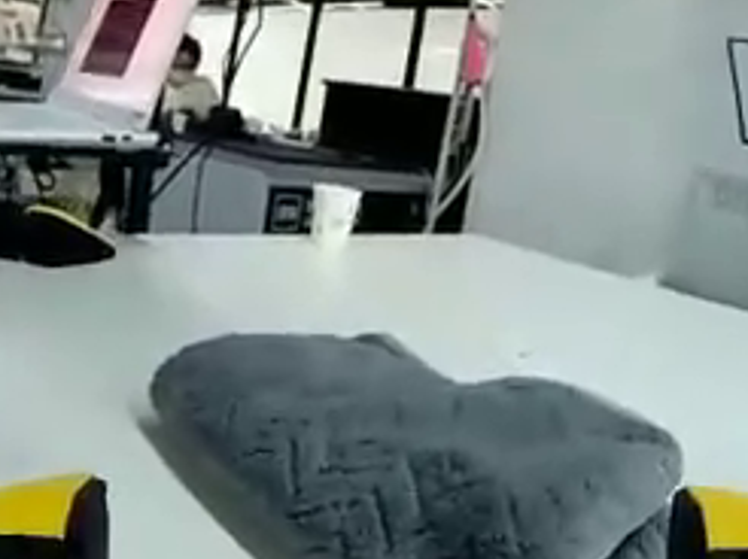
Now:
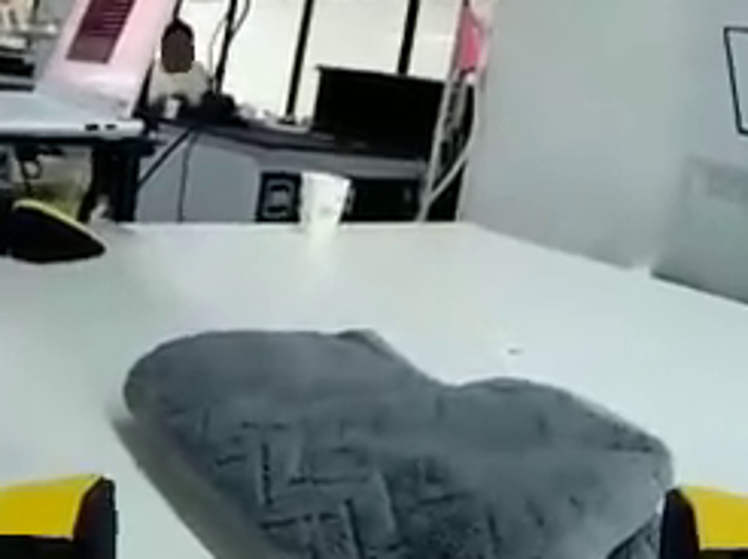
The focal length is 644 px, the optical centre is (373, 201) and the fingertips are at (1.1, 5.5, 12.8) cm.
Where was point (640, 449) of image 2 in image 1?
[649, 440]
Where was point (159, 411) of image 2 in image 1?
[184, 408]
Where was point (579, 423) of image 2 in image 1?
[591, 417]
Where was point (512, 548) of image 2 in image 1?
[532, 527]
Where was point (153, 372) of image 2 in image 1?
[178, 371]
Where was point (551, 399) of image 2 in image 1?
[563, 395]
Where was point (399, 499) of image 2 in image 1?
[425, 486]
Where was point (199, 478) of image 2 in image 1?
[224, 471]
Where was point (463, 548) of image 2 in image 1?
[487, 529]
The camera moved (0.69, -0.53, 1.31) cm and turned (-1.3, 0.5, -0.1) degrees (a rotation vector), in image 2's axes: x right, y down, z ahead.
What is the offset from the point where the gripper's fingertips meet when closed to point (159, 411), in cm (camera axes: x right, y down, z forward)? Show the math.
Same point in image 1: (184, 408)
Lens distortion: too large to triangulate
Depth: about 28.5 cm
Right of the camera: about -10.3 cm
Down from the camera: about 10.1 cm
Offset = (right, down, depth) - fingertips = (-10.3, 10.1, 28.5) - (1.1, 5.5, 12.8) = (-11.4, 4.6, 15.7) cm
Would closing now pinch that exact spot? no
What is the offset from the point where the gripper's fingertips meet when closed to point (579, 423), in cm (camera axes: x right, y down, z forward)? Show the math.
Same point in image 1: (591, 417)
Lens distortion: significant, but it mostly cancels in the depth
Corrected for the turn = (591, 417) rotated by (1.3, -0.5, 0.1) degrees = (583, 401)
Parallax in y = 401 - 423 = -22 px
Pixels from centre = 401 - 201 = 200 px
Depth = (focal length * move down - pixels from centre * move ahead) / parallax = (644 * (-0.53) - 200 * 1.31) / (-22) = (-341.32 - 262) / (-22) = -603.32 / (-22) = 27.4 cm
Right of the camera: about 9.5 cm
Down from the camera: about 10.3 cm
Offset = (right, down, depth) - fingertips = (9.5, 10.3, 27.4) - (1.1, 5.5, 12.8) = (8.4, 4.8, 14.6) cm
Would closing now pinch that exact spot? no
